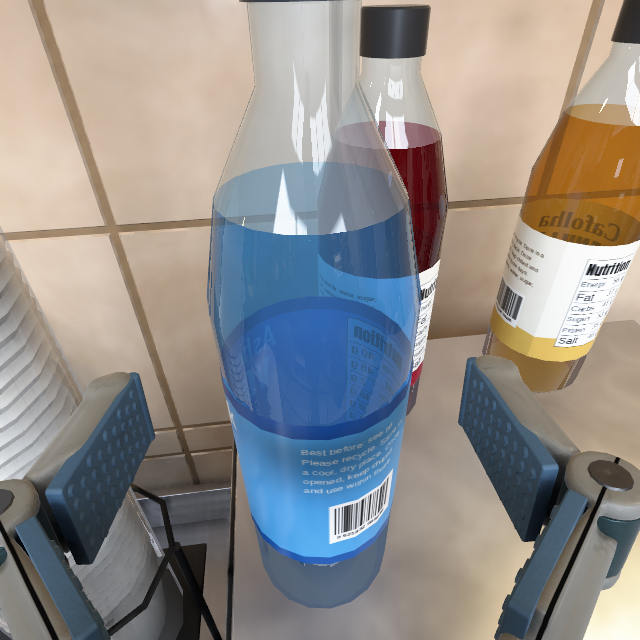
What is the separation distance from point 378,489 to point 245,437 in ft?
0.203

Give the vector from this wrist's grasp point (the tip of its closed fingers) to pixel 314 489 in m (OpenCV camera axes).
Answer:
(0.002, 0.041, 0.033)

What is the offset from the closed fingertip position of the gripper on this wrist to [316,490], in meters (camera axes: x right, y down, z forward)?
(0.003, 0.042, 0.033)

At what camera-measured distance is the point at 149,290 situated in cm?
49.4

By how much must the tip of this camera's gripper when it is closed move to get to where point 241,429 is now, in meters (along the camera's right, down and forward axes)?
(-0.025, 0.018, 0.030)

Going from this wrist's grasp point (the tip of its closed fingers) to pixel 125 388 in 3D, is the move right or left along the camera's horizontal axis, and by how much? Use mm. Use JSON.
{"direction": "left", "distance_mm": 49}

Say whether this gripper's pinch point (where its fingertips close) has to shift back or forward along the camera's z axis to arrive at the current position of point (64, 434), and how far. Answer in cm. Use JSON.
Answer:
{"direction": "back", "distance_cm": 3.0}

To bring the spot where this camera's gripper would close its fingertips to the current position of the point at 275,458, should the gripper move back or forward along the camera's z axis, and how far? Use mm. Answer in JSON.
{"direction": "forward", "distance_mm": 26}

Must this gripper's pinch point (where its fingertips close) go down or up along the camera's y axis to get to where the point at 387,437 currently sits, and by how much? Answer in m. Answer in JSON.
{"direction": "down", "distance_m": 0.021}

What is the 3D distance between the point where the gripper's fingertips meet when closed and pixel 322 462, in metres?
0.036

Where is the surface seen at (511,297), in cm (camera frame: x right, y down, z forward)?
(14.8, -1.7, 33.7)

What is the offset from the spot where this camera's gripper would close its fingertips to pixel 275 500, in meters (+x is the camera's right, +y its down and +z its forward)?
(-0.014, 0.051, 0.045)

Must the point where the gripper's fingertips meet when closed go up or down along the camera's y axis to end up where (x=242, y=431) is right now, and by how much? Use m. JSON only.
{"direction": "down", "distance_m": 0.019}

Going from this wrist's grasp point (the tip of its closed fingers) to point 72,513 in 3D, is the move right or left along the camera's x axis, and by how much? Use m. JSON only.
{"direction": "left", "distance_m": 0.048}

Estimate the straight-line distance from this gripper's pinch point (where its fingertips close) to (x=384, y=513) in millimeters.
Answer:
105

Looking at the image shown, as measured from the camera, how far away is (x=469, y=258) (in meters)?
0.522

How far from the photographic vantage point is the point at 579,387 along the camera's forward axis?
14.63 inches

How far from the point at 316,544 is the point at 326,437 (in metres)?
0.075

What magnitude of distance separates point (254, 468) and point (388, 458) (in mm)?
54

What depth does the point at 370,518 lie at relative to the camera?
19.4cm
